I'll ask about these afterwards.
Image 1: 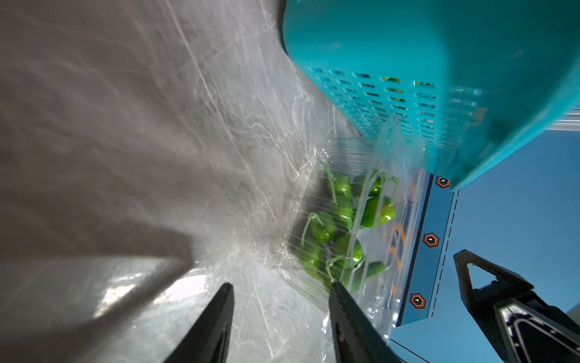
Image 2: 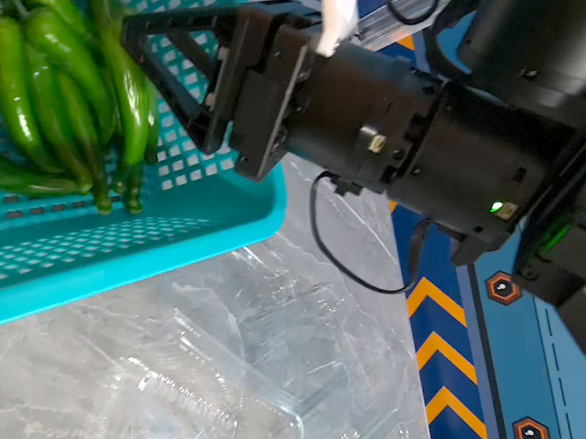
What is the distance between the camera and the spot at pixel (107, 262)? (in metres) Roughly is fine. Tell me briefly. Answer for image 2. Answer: Around 0.18 m.
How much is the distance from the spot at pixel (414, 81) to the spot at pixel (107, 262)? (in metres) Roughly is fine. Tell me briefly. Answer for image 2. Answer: It comes to 0.16 m.
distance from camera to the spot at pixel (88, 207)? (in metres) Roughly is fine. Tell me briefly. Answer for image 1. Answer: 0.06 m or so.
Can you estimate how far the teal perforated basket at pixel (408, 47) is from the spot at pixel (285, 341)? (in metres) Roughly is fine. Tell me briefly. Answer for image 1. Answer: I get 0.22 m.
